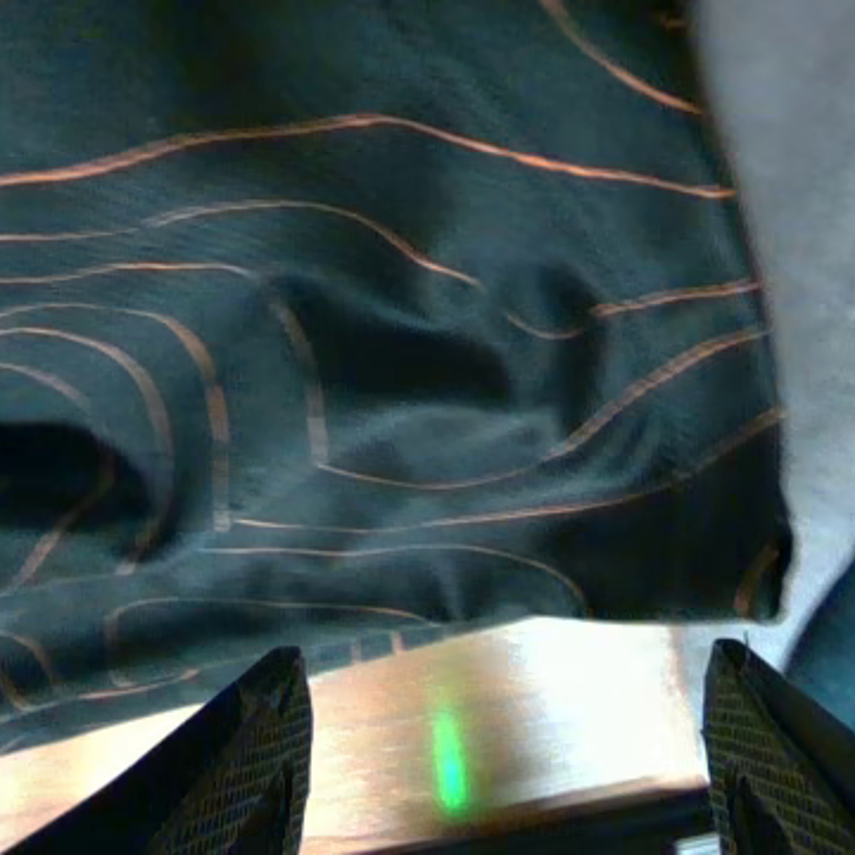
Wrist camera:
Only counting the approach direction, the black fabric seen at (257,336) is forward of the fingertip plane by 3.8 centimetres.
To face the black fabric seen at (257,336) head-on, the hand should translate 3.6 centimetres left and 3.5 centimetres up.
